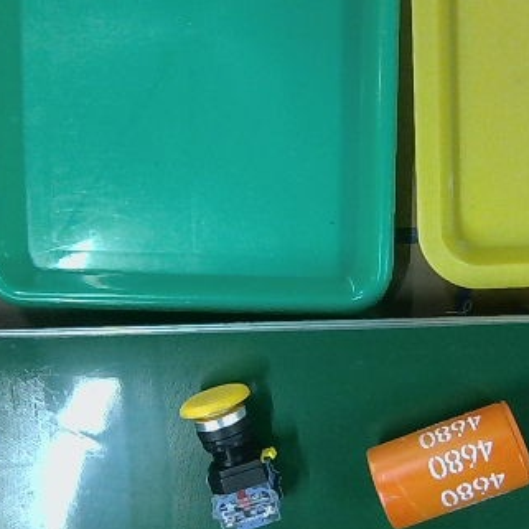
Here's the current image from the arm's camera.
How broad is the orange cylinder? 4.7 cm
